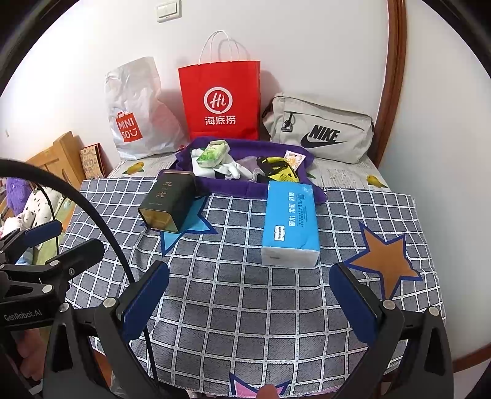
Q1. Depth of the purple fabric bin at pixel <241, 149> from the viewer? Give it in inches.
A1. 22 inches

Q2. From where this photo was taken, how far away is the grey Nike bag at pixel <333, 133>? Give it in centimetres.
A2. 49 centimetres

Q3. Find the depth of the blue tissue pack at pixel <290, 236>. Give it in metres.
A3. 0.27 metres

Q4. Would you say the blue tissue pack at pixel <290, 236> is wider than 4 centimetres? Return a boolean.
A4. True

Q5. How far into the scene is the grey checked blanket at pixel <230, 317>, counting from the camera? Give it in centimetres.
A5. 24 centimetres

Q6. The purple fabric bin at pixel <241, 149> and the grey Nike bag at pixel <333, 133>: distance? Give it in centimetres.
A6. 28 centimetres

